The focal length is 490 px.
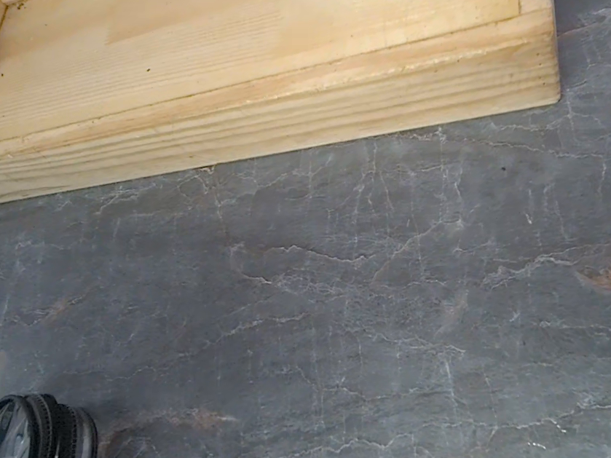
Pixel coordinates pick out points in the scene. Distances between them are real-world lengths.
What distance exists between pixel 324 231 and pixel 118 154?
0.168 metres

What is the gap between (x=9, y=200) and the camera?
487 mm

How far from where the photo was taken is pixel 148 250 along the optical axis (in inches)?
15.19

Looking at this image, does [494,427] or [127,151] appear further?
[127,151]

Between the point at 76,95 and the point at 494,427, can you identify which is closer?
the point at 494,427

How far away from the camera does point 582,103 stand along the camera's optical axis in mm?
252

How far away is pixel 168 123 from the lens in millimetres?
340

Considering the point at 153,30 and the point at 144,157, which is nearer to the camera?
the point at 144,157

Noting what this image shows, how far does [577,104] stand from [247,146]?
0.689ft

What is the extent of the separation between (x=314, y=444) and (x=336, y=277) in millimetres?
90

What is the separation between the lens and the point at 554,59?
9.14 inches

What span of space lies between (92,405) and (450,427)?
250 mm

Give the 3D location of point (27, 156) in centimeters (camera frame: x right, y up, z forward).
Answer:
(-19.6, 4.8, 41.2)

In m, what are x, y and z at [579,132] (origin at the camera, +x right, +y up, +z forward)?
(0.150, 0.050, 0.248)

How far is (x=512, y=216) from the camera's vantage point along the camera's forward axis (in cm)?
25.2

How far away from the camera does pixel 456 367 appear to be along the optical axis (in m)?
0.241

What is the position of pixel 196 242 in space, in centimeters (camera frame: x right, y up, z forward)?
(-7.1, -1.0, 36.5)

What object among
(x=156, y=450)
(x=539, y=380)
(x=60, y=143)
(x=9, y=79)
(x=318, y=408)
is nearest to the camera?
(x=539, y=380)

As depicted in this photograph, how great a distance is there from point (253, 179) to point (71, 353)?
0.178 meters

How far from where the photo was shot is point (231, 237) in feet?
1.147

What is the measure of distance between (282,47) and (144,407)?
251 millimetres

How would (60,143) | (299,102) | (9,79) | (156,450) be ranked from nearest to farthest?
(299,102)
(156,450)
(60,143)
(9,79)

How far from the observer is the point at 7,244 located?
0.475m
